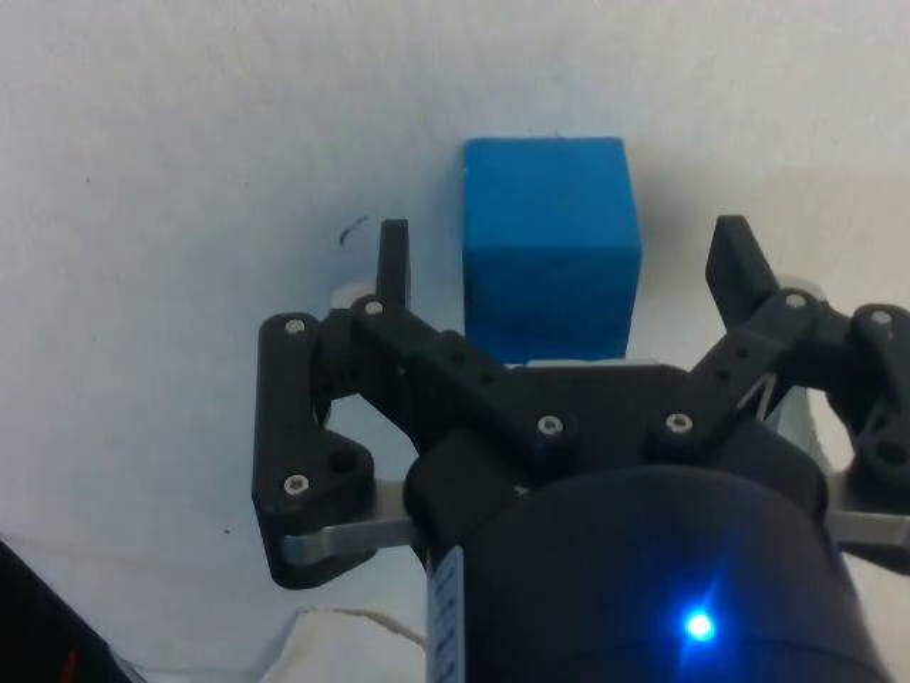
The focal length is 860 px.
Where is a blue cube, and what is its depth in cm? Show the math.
Pixel: (550, 255)
Opposite edges: (464, 250), (640, 250)
Apparent size = 640 - 464 = 176 px
Real size ≈ 4.7 cm
Depth = focal length × real size / apparent size = 860 × 4.7 / 176 = 23.0 cm
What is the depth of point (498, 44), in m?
0.244
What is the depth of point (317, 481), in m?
0.143
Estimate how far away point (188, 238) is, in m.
0.299
